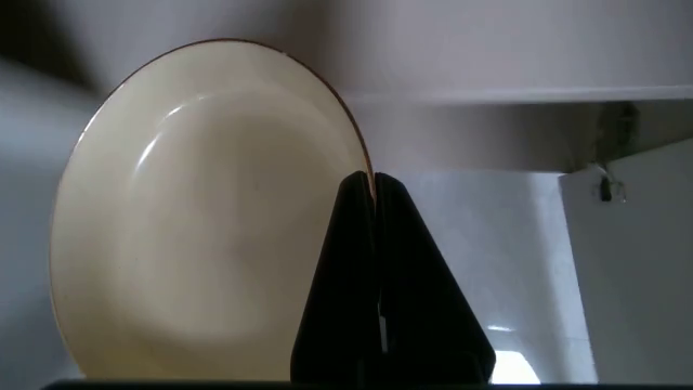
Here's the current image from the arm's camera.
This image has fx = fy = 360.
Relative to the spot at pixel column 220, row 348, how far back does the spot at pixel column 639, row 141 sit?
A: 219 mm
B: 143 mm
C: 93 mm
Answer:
C
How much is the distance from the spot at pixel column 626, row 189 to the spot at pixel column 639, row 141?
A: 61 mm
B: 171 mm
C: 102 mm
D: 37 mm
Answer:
D
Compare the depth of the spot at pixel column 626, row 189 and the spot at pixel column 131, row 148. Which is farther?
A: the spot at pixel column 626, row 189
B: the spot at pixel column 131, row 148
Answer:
A
